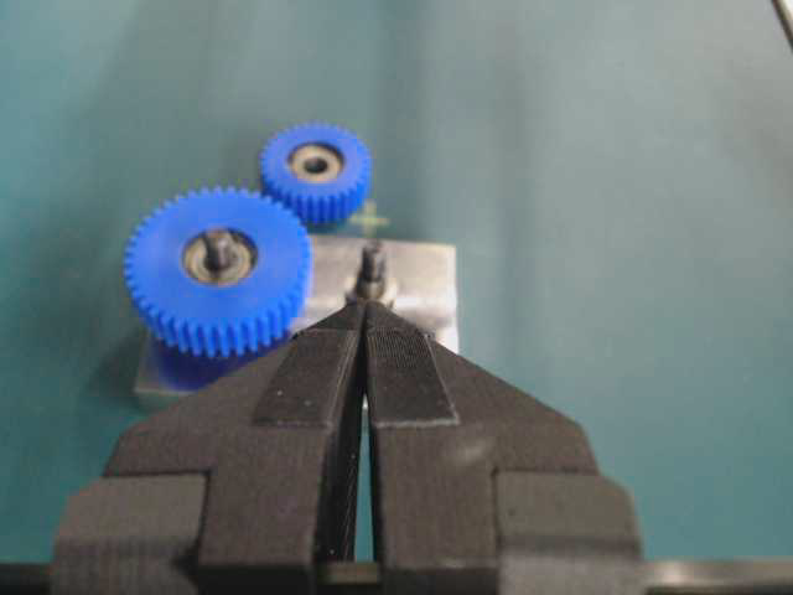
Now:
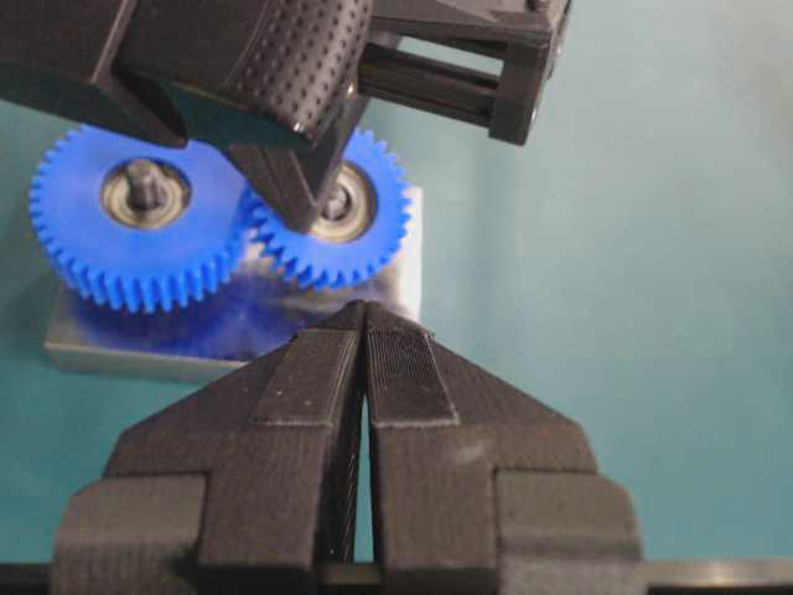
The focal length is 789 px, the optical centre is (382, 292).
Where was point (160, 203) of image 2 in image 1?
[232, 264]
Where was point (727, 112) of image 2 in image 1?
[734, 170]
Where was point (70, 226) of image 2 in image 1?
[157, 285]
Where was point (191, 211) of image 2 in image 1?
[257, 270]
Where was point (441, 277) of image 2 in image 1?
[477, 324]
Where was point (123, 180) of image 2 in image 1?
[201, 245]
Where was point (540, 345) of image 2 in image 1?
[569, 381]
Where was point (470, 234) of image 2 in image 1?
[501, 287]
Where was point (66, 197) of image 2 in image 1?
[153, 262]
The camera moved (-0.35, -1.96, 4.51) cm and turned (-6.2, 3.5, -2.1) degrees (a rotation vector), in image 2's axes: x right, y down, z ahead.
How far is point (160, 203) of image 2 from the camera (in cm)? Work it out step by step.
Match in image 1: (232, 264)
Lens distortion: small
Corrected for the turn = (232, 264) rotated by (6.2, -3.5, 2.1) degrees = (182, 170)
Parallax in y = 170 - 203 = -33 px
Pixels from centre = 170 - 292 = -122 px
Depth = (focal length * move down - pixels from centre * move ahead) / parallax = (789 * (-1.96) - (-122) * 4.51) / (-33) = (-1546.44 - (-550.22)) / (-33) = -996.22 / (-33) = 30.2 cm
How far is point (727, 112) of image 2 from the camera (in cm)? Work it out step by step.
Match in image 1: (734, 170)
Lens distortion: small
Corrected for the turn = (734, 170) rotated by (6.2, -3.5, 2.1) degrees = (690, 97)
Parallax in x = 690 - 727 = -37 px
Pixels from centre = 690 - 382 = 308 px
Depth = (focal length * move right - pixels from centre * move ahead) / parallax = (789 * (-0.35) - 308 * 4.51) / (-37) = (-276.15 - 1389.08) / (-37) = -1665.23 / (-37) = 45.0 cm
